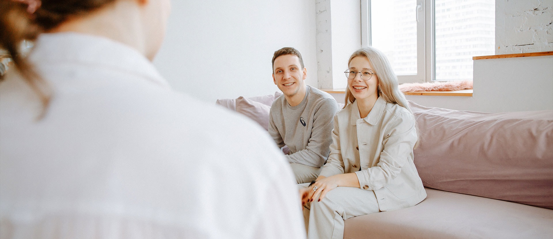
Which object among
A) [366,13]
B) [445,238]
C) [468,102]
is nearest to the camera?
[445,238]

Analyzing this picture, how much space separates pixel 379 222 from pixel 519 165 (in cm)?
66

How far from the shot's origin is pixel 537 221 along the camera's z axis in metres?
1.43

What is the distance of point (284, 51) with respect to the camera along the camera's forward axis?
2.44 m

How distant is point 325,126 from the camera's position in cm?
218

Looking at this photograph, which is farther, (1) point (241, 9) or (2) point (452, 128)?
(1) point (241, 9)

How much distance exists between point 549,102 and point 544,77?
17cm

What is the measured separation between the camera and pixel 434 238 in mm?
1411

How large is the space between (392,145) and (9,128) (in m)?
1.59

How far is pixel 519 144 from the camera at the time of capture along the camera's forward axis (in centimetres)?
162

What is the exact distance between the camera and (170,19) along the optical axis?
330 cm

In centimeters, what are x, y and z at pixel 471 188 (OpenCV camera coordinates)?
(92, 32, 176)

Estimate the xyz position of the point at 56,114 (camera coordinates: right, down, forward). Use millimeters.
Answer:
(-163, -4, 277)

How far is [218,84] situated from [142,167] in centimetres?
347

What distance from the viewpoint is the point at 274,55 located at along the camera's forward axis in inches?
101

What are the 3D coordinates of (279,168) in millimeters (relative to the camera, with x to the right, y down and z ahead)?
(3, 39, 295)

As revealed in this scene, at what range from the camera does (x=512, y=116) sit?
1.76 metres

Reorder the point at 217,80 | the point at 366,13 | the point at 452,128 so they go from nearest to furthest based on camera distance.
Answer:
1. the point at 452,128
2. the point at 217,80
3. the point at 366,13

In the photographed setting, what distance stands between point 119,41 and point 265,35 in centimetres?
375

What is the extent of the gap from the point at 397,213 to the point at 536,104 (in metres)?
1.60

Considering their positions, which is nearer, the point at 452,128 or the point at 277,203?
the point at 277,203

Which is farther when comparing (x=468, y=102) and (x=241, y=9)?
(x=241, y=9)

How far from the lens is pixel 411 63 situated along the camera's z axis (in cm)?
403
